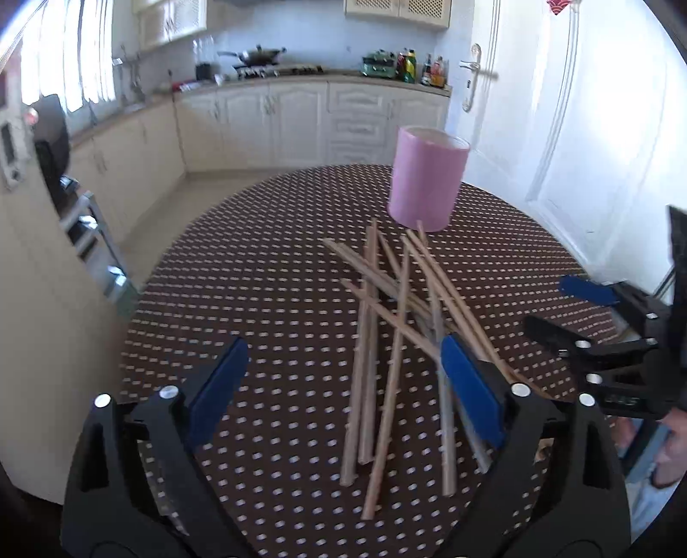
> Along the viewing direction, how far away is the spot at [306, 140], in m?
1.699 m or so.
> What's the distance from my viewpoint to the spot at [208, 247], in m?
I'd estimate 0.258 m.
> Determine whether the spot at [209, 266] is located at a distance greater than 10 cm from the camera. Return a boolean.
True
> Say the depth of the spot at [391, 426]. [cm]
The camera is 14.5 cm from the spot at [391, 426].
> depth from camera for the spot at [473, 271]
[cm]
Close to 25.3 cm.
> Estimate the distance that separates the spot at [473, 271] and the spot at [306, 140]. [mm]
It's about 1741 mm.
